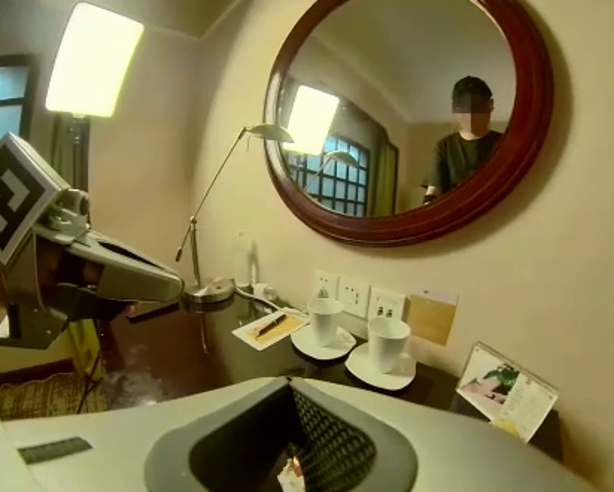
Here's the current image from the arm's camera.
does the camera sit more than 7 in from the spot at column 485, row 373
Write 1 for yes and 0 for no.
1
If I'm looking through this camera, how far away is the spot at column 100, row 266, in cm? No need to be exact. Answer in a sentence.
The spot at column 100, row 266 appears at a camera distance of 13 cm.
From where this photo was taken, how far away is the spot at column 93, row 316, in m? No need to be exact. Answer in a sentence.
The z-distance from the camera to the spot at column 93, row 316 is 0.16 m.
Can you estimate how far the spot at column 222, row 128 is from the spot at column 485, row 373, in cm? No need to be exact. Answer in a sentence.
Going straight from the spot at column 485, row 373 to the spot at column 222, row 128 covers 122 cm.
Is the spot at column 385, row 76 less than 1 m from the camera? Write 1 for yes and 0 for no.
1
